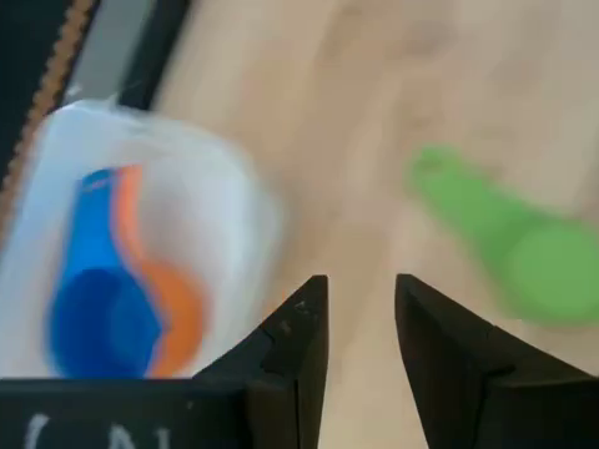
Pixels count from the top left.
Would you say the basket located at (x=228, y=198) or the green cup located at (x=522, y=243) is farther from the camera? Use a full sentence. Of the pair the basket located at (x=228, y=198) and the green cup located at (x=522, y=243), the one farther out is the basket.
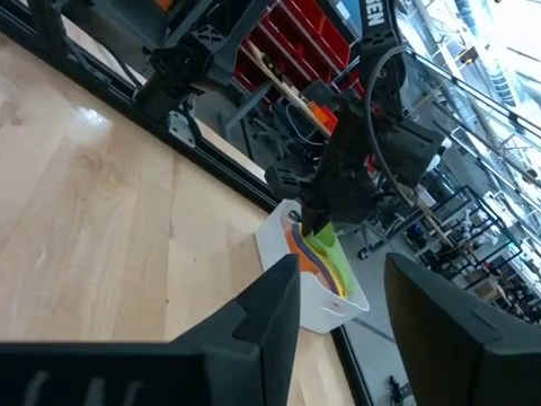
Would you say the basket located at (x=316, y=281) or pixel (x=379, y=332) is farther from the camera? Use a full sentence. Of the pair the basket located at (x=316, y=281) and pixel (x=379, y=332), the one farther out is pixel (x=379, y=332).
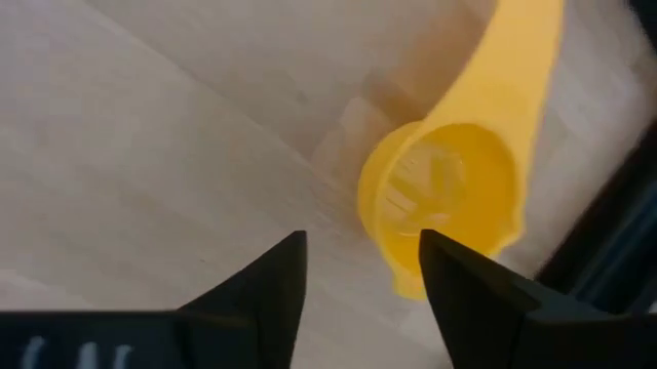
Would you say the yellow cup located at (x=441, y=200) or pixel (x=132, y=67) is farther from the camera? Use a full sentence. Of the pair the yellow cup located at (x=441, y=200) and pixel (x=132, y=67), the one farther out is the yellow cup located at (x=441, y=200).
